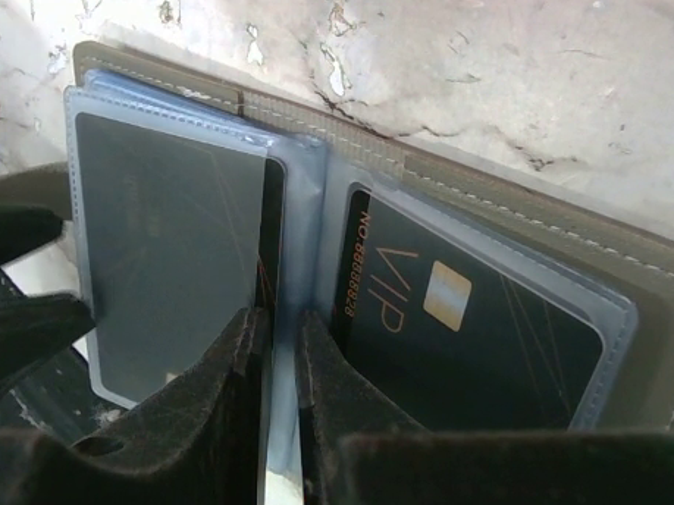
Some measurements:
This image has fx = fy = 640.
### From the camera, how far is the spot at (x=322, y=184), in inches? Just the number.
5.1

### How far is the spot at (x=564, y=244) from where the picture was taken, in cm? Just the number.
10.5

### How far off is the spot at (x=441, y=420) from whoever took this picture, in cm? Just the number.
12.6

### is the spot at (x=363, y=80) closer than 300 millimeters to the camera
Yes.

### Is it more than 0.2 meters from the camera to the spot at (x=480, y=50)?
No.

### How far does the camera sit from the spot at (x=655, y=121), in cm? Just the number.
9.4

